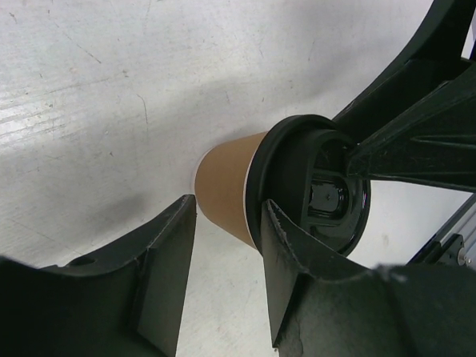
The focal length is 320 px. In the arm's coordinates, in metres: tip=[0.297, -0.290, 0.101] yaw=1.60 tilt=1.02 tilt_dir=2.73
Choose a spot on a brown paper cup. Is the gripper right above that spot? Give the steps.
Brown paper cup: pixel (222, 172)
Going straight down, the gripper lands at: (160, 191)
Gap right in the picture ~ 0.020 m
Gap up in the picture ~ 0.014 m
Picture right, in the arm's axes = (cos(yaw), sin(yaw)) = (cos(1.60), sin(1.60)) = (-0.029, 1.000)
Picture up, in the arm's axes = (-sin(yaw), cos(yaw)) = (-1.000, -0.029)
Move = gap right * picture right + gap up * picture up = 0.020 * (-0.029, 1.000) + 0.014 * (-1.000, -0.029) = (-0.015, 0.020) m
Goal = tip + move = (0.297, -0.290) + (-0.015, 0.020) = (0.282, -0.270) m
Distance to move = sqrt((-0.015)**2 + 0.020**2) = 0.025 m
Lined up (within 0.02 m)? 0.025 >= 0.02, so no
